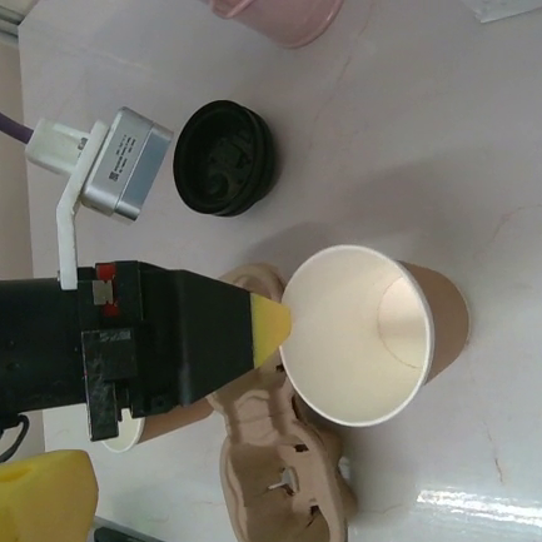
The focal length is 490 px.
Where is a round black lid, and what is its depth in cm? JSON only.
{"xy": [224, 157], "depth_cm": 41.6}
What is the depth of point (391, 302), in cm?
31.2
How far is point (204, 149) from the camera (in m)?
0.417
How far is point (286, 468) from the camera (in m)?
0.385
